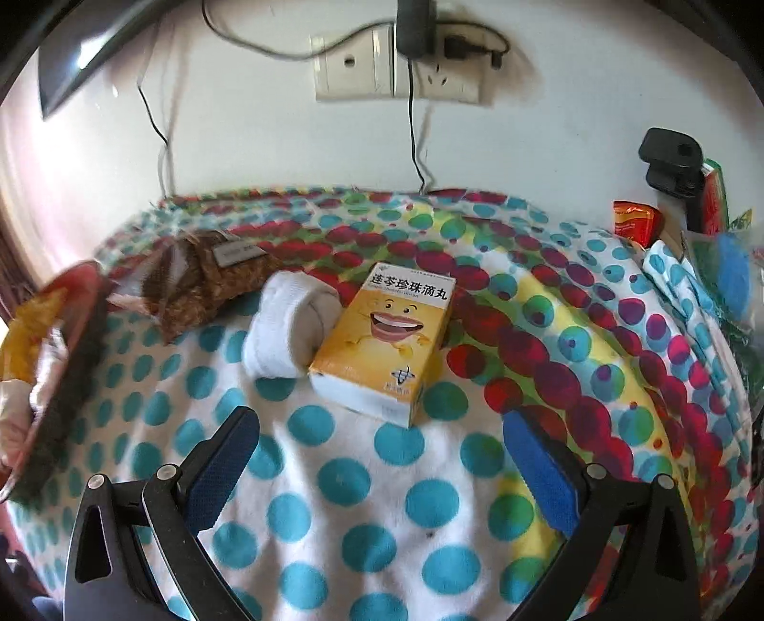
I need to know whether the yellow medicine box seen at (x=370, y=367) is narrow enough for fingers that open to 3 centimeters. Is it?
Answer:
No.
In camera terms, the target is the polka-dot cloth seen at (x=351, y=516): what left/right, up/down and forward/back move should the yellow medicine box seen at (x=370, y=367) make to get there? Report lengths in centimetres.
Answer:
left by 1, down by 7 and back by 2
